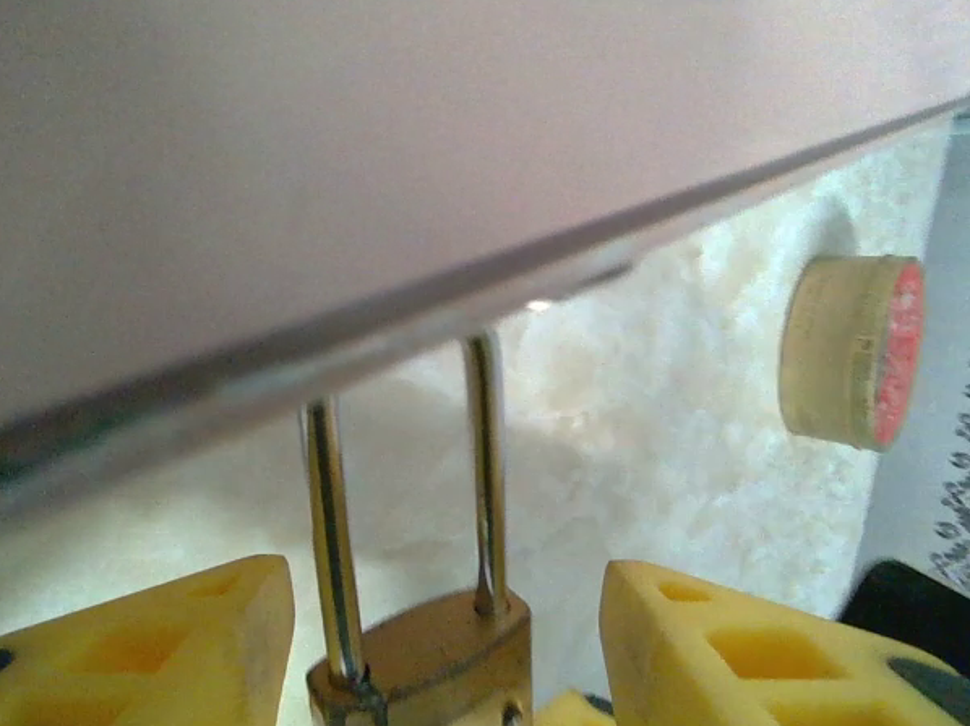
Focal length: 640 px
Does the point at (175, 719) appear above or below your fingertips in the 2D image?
below
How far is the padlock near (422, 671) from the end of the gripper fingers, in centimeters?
1.3 centimeters
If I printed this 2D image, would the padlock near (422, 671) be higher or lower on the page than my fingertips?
lower
